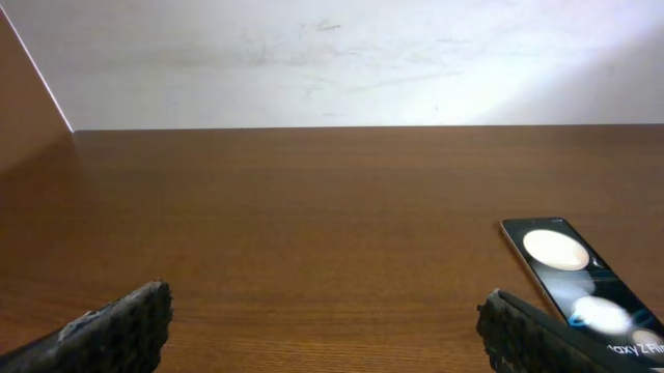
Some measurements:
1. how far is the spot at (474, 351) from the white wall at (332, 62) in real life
46.4 centimetres.
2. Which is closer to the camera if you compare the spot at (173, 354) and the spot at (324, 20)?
The spot at (173, 354).
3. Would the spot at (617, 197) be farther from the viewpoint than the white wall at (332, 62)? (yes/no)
No.
